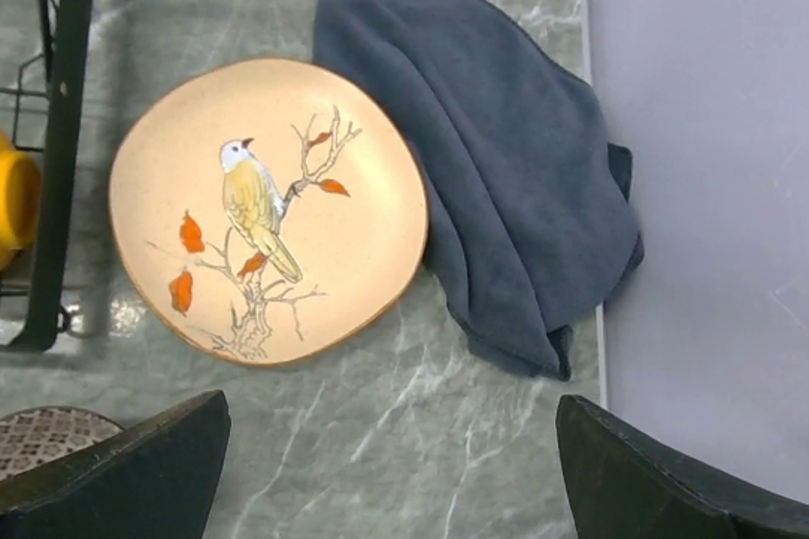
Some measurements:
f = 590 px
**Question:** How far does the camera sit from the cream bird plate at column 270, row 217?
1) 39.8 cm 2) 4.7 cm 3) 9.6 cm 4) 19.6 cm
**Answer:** 1

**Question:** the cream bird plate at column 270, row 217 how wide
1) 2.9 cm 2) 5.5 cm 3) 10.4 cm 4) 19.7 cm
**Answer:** 4

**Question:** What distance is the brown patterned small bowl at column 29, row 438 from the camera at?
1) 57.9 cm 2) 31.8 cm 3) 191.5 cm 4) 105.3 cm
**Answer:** 2

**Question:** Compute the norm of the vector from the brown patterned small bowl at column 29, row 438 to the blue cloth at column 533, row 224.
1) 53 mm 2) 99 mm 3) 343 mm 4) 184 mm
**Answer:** 3

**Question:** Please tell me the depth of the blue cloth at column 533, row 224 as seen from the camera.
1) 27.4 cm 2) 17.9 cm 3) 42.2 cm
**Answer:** 3

